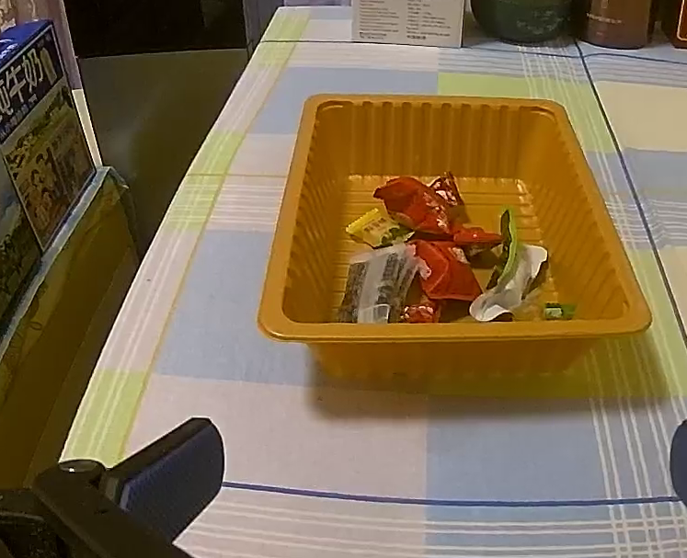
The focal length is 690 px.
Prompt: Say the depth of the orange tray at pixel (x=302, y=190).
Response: 454 millimetres or so.

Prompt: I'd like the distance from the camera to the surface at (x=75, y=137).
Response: About 1045 millimetres from the camera.

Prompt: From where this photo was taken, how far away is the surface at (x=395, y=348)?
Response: About 377 millimetres from the camera.

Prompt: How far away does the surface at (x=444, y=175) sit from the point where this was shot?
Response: I'd estimate 527 millimetres.

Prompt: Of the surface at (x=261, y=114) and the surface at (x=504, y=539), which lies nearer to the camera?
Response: The surface at (x=504, y=539), by the look of it.

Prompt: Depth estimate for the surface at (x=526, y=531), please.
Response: 331 millimetres.

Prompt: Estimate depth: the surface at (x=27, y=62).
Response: The camera is 880 millimetres from the surface at (x=27, y=62).

